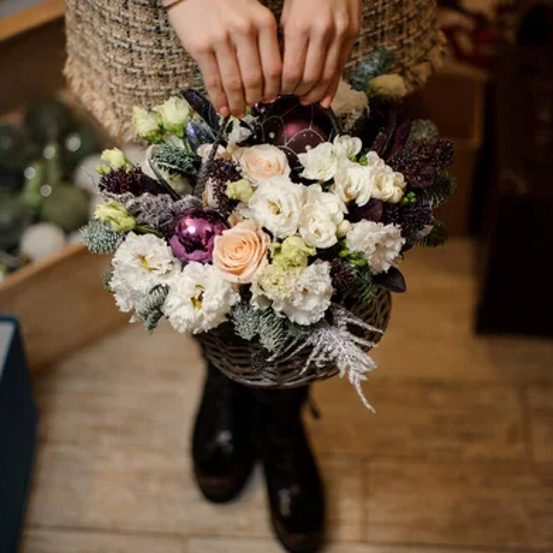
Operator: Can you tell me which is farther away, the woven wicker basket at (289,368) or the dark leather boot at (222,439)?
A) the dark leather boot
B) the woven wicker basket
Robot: A) the dark leather boot
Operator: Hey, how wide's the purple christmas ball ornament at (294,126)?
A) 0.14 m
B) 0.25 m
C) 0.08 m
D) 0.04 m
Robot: C) 0.08 m
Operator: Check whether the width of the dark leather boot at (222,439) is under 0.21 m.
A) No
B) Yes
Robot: B) Yes
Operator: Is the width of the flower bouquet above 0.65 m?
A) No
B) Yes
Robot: A) No
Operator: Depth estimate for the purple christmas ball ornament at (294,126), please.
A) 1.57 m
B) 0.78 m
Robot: A) 1.57 m
